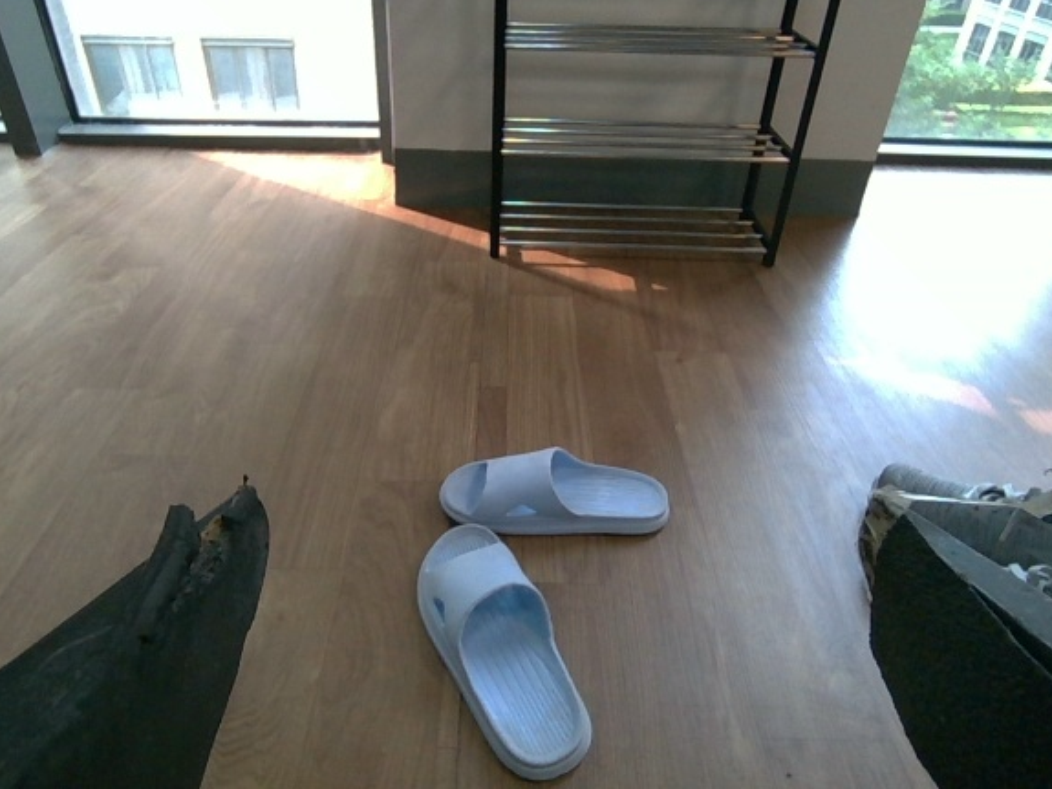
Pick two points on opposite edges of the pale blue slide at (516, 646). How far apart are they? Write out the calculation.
Real span ≈ 9.4 cm
Endpoints: (455, 680), (552, 627)
Span in pixels = √((552 - 455)² + (680 - 627)²) = 111 px
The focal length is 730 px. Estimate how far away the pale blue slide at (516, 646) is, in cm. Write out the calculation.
Distance = focal length · real span / span in pixels = 730 · 9.4 / 111 = 61.8 cm
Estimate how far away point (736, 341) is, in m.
1.065
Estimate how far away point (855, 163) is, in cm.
142.5
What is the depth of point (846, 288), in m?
1.208
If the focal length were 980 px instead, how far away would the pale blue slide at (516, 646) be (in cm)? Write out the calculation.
Distance = focal length · real span / span in pixels = 980 · 9.4 / 111 = 83.0 cm
